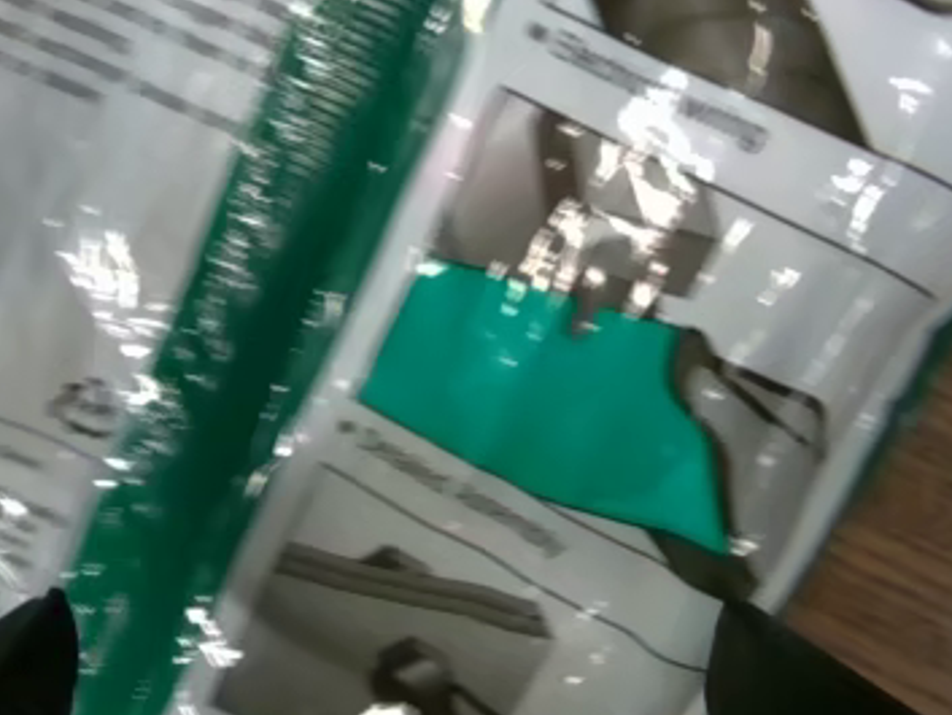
Can you confirm the jaws are lined up with the packet at 403,508 to within 20 millimeters?
Yes
How much farther forward along the tool axis is the packet at 403,508 than the fingertips in mm? Leave out the unit.
12
